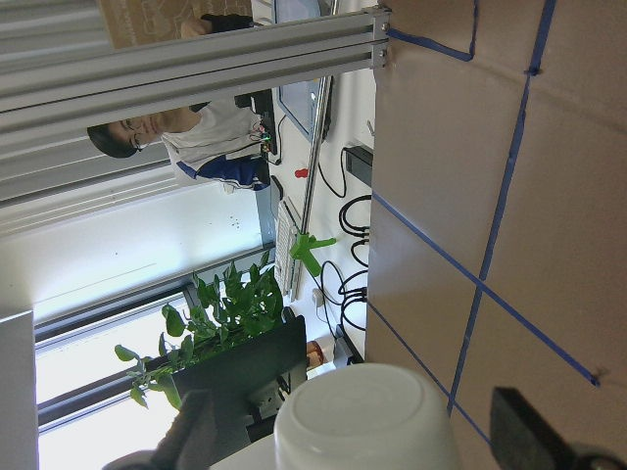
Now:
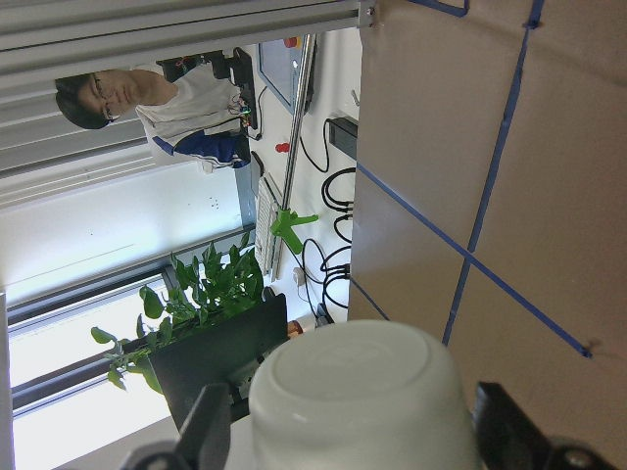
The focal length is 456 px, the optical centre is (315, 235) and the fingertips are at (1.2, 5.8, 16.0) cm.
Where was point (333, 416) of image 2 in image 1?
[341, 452]
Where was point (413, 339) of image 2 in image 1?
[410, 382]
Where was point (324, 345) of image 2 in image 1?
[337, 386]
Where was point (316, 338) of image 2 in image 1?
[330, 378]
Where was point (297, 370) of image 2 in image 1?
[313, 408]
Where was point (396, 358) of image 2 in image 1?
[395, 401]
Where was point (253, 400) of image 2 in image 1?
[277, 433]
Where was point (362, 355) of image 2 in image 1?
[367, 398]
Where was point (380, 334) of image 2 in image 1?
[383, 377]
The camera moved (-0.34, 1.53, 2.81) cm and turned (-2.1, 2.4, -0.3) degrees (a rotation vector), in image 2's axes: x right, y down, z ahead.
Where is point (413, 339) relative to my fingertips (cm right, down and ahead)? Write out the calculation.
In image 1: (410, 382)
Lens distortion: small
With the camera's turn undone = (410, 382) rotated by (2.1, -2.4, 0.3) degrees = (389, 363)
Shift in x = 389 - 413 = -24 px
Pixels from centre = 389 - 315 = 74 px
Depth = (focal length × move right - pixels from centre × move ahead) / shift = (456 × (-0.34) - 74 × 2.81) / (-24) = (-155.04 - 207.94) / (-24) = -362.98 / (-24) = 15.1 cm
Right of the camera = (x - centre x) × depth / focal length = (413 - 315) × 15.1 / 456 = 3.2 cm
Down from the camera = (y - centre y) × depth / focal length = (339 - 235) × 15.1 / 456 = 3.4 cm
From the fingertips = (right, down, depth) - fingertips = (3.2, 3.4, 15.1) - (1.2, 5.8, 16.0) = (2.0, -2.4, -0.9) cm
Between the fingers? no
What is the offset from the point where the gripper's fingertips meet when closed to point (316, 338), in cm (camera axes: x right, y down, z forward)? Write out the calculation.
In image 1: (330, 378)
Lens distortion: small
With the camera's turn undone = (330, 378) rotated by (2.1, -2.4, 0.3) degrees = (310, 360)
Shift in y = 360 - 338 = 22 px
Pixels from centre = 360 - 235 = 125 px
Depth = (focal length × move down - pixels from centre × move ahead) / shift = (456 × 1.53 - 125 × 2.81) / 22 = (697.68 - 351.25) / 22 = 346.43 / 22 = 15.7 cm
Right of the camera = (x - centre x) × depth / focal length = (316 - 315) × 15.7 / 456 = 0.0 cm
Down from the camera = (y - centre y) × depth / focal length = (338 - 235) × 15.7 / 456 = 3.5 cm
From the fingertips = (right, down, depth) - fingertips = (0.0, 3.5, 15.7) - (1.2, 5.8, 16.0) = (-1.2, -2.3, -0.3) cm
Between the fingers? no
